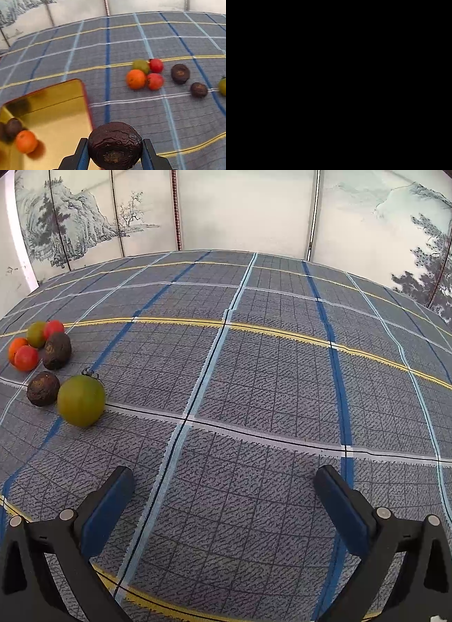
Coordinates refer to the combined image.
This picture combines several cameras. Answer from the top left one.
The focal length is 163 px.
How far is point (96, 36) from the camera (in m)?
0.487
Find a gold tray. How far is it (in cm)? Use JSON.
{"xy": [71, 101], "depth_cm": 31.3}
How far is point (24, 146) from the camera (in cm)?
23.1
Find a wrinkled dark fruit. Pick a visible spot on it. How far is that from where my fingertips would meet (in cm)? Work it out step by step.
Where the fingertips would meet: pixel (113, 142), depth ~ 13.1 cm
Wrinkled dark fruit: pixel (115, 148), depth ~ 10.2 cm
Forward = object depth - fingertip depth = 10.2 - 13.1 = -2.9 cm
Right of the fingertips ~ 0.1 cm
Down from the fingertips ~ -0.4 cm
Distance = sqrt(forward**2 + right**2 + down**2) = sqrt((-2.9)**2 + 0.1**2 + (-0.4)**2) = 2.9 cm
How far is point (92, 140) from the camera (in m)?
0.107
